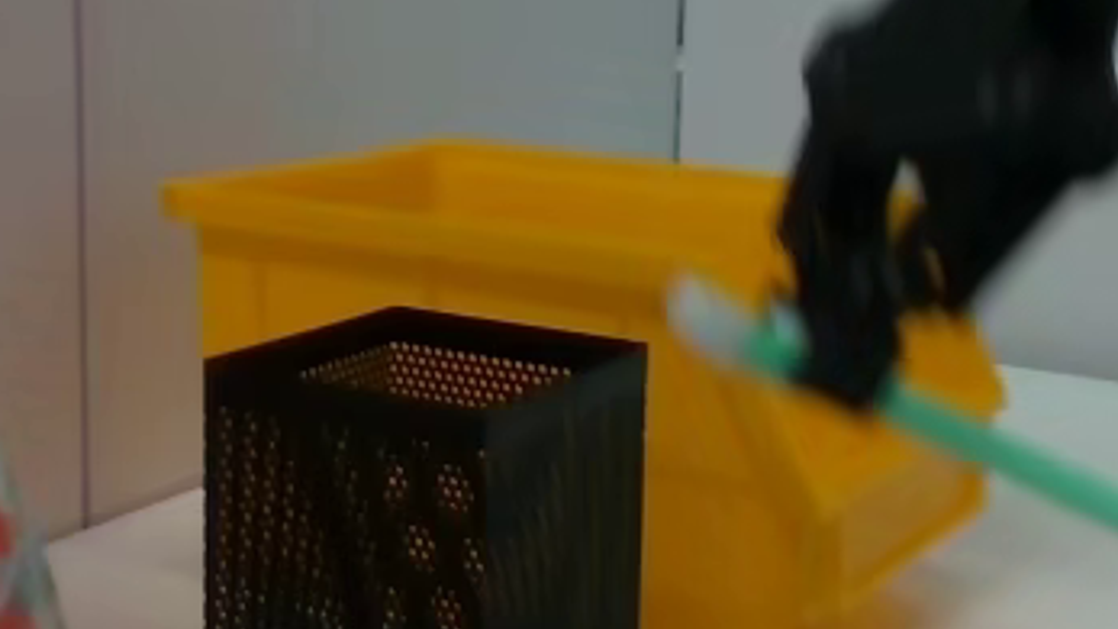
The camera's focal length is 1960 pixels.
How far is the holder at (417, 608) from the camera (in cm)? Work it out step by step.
True size ≈ 9.6 cm
Opposite edges: (204, 617), (639, 617)
Apparent size = 639 − 204 = 435 px
Distance from the camera = focal length × true size ÷ apparent size = 1960 × 9.6 ÷ 435 = 43.3 cm
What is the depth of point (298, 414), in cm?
40.2
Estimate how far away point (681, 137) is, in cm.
96.7
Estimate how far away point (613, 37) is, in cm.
90.0
